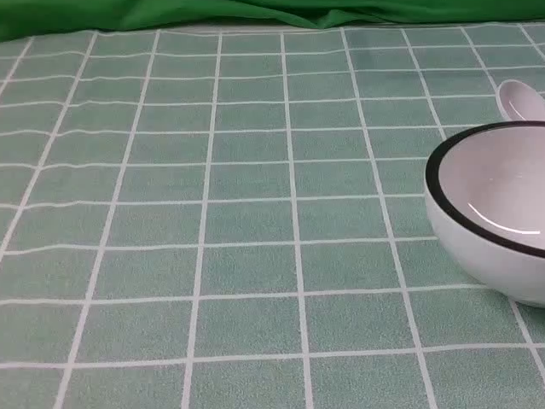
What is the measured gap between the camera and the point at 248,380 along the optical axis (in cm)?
30.9

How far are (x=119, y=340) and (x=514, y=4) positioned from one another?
445 mm

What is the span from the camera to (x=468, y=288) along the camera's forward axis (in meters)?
0.350

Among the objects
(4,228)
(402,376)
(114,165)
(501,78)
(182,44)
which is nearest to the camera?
(402,376)

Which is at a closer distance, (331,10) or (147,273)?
(147,273)

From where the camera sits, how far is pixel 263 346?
0.324 meters

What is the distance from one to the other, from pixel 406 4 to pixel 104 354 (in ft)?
1.351

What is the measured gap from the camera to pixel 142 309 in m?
0.346

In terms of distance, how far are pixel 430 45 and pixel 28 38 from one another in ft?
0.999

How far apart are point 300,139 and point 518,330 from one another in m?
0.195

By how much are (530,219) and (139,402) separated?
0.193m

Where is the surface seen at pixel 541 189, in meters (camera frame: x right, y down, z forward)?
(0.129, -0.007, 0.362)

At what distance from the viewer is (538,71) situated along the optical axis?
0.544 meters

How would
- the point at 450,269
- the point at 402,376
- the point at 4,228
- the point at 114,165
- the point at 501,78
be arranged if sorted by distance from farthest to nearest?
the point at 501,78 > the point at 114,165 > the point at 4,228 > the point at 450,269 > the point at 402,376

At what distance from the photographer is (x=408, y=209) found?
15.95 inches

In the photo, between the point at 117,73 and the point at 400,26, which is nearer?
the point at 117,73

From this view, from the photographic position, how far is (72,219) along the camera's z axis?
40.6 centimetres

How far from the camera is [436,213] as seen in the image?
31.7 cm

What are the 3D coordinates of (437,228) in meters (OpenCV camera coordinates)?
(0.070, 0.010, 0.320)

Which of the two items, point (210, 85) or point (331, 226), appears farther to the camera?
point (210, 85)

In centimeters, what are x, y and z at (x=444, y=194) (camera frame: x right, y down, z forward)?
(7.3, -0.4, 32.3)

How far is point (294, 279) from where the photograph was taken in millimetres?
360

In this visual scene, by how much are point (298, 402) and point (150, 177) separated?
0.186 m
